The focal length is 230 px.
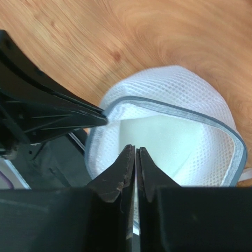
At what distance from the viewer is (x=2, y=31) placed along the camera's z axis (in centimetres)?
17.3

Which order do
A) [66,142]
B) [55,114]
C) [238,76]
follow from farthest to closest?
[66,142], [238,76], [55,114]

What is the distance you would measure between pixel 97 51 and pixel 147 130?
0.146m

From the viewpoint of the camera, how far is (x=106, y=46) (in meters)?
0.324

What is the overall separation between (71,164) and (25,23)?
0.253 meters

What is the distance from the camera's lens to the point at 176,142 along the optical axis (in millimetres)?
257

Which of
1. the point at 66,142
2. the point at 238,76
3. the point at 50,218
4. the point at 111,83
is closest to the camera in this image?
the point at 50,218

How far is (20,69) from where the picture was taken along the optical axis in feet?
0.602

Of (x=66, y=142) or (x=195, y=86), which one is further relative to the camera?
(x=66, y=142)

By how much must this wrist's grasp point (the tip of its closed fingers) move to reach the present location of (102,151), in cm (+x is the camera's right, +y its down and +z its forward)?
(-3.2, 1.1, 9.9)

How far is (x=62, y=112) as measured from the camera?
0.702 ft

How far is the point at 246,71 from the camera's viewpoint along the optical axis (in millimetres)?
247

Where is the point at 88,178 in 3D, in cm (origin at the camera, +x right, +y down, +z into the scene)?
(-5.6, 7.8, 34.3)

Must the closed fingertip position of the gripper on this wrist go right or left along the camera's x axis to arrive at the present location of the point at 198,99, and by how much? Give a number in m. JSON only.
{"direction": "right", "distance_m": 0.066}

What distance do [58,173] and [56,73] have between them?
15.8cm

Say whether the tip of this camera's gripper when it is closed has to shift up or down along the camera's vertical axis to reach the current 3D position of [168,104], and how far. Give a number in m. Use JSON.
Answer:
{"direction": "up", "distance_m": 0.037}

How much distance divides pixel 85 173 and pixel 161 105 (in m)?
0.189

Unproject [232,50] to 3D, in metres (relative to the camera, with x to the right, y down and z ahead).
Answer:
(0.123, -0.087, 0.253)

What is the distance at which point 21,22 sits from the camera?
39.3 centimetres

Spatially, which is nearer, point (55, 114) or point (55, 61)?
point (55, 114)

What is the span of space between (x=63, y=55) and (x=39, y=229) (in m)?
0.359

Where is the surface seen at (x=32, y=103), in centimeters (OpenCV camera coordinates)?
(-7.6, -1.8, 18.7)

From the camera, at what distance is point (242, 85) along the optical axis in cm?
25.0

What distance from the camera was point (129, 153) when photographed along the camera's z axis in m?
0.127

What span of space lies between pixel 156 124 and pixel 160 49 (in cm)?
10.1

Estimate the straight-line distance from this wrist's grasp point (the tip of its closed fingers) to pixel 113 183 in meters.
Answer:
0.065

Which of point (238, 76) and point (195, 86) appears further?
point (238, 76)
